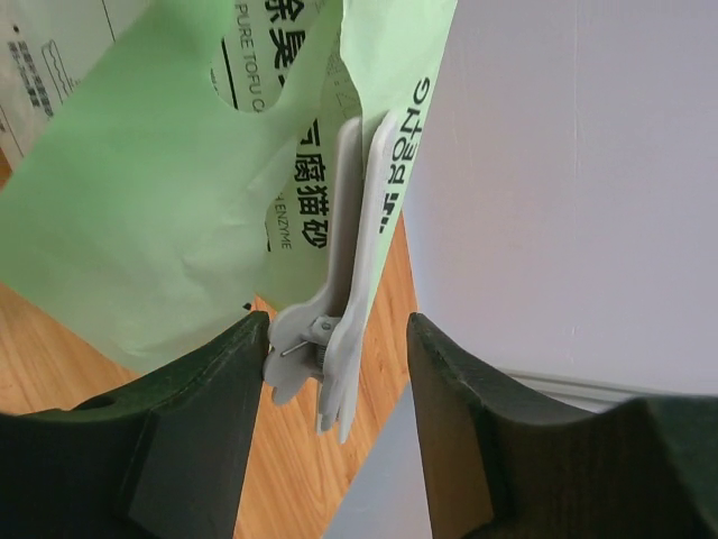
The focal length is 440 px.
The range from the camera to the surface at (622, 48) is 47.7 cm.
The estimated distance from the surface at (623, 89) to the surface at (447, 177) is 23.4 cm.
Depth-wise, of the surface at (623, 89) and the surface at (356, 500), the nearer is the surface at (623, 89).
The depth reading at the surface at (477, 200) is 62.5 cm.
